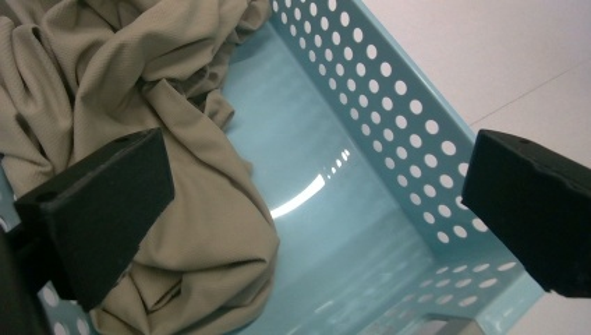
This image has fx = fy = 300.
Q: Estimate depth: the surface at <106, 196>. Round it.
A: 0.06m
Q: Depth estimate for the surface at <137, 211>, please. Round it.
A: 0.07m
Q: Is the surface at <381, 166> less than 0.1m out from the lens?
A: no
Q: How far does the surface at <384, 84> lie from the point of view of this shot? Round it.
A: 0.19m
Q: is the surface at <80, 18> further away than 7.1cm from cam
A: yes
